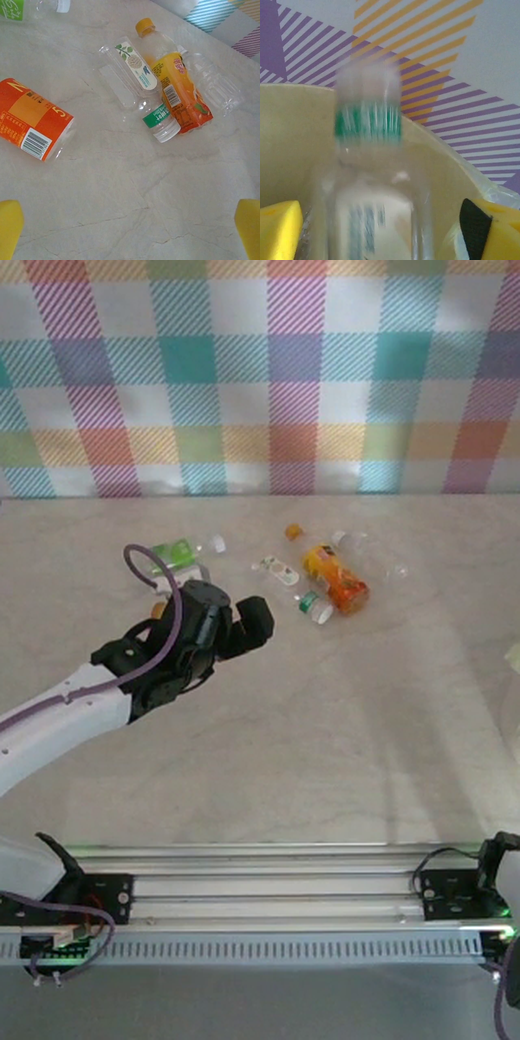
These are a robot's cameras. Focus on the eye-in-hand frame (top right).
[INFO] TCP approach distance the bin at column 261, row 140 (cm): 11.1
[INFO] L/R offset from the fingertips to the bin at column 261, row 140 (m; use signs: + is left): 0.114
